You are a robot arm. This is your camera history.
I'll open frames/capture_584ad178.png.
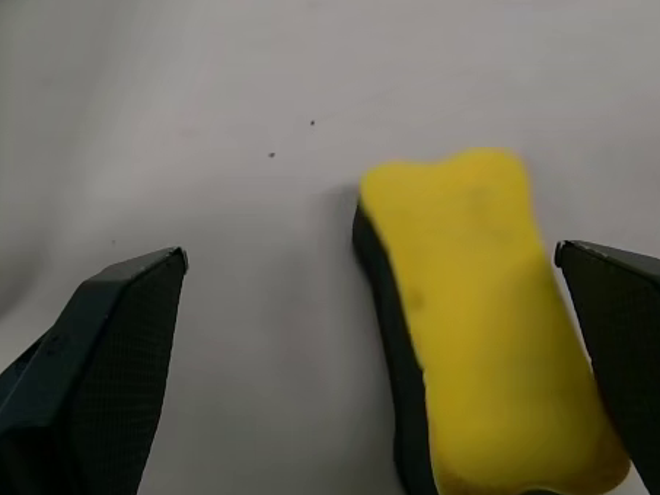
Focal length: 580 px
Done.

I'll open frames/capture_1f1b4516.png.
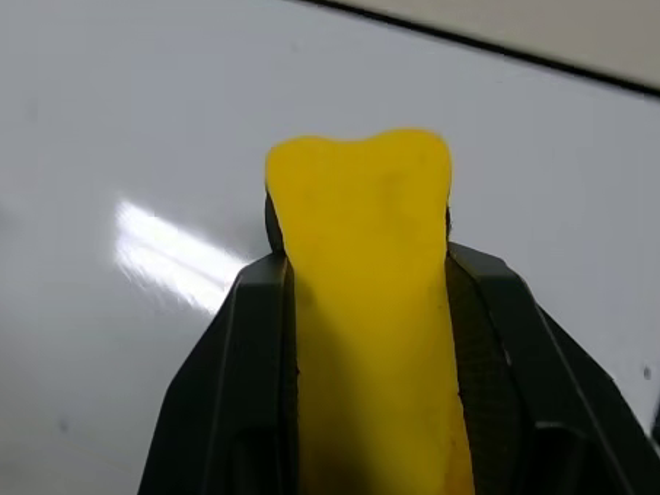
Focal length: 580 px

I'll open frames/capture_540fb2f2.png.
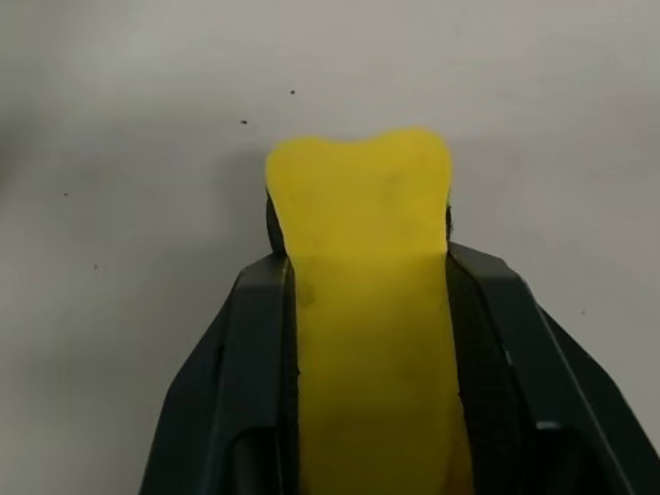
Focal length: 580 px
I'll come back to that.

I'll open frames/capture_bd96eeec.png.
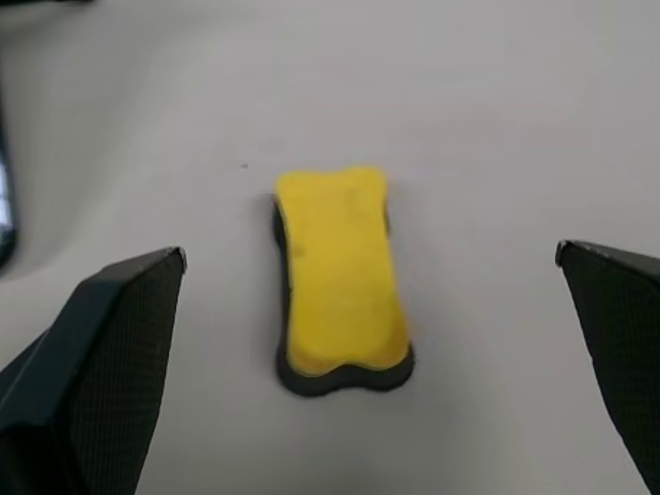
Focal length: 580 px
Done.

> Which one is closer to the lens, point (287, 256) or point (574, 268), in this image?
point (574, 268)
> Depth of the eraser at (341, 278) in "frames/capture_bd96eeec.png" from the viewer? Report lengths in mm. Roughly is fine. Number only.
159
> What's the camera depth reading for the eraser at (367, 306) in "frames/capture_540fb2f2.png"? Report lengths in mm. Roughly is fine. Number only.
90
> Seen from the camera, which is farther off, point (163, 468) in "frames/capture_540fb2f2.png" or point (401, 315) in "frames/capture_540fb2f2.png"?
point (401, 315) in "frames/capture_540fb2f2.png"
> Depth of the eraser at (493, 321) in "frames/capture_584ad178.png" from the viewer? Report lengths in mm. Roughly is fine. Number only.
99
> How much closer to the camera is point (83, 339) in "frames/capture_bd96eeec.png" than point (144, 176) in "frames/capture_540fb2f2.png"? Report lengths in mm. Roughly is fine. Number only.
52
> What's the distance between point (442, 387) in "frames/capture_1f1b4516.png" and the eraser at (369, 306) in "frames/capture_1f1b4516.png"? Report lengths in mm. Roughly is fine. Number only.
17
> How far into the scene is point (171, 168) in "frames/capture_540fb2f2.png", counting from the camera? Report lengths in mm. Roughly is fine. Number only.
119
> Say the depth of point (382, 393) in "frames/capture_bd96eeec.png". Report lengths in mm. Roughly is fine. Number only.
155
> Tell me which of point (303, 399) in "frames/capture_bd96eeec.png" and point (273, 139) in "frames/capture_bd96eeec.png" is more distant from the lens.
point (273, 139) in "frames/capture_bd96eeec.png"
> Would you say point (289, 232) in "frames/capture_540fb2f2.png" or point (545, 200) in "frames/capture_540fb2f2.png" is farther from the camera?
point (545, 200) in "frames/capture_540fb2f2.png"
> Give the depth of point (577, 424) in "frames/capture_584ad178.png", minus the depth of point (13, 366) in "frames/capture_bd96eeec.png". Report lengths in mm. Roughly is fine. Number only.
25
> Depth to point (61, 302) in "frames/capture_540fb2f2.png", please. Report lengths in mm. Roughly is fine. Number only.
105
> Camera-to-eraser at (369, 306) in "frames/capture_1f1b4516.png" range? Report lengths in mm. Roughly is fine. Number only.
93
